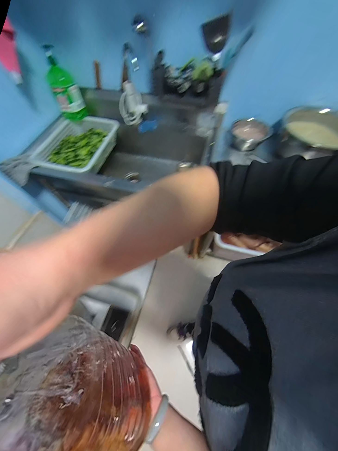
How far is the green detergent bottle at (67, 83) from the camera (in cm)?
96.9
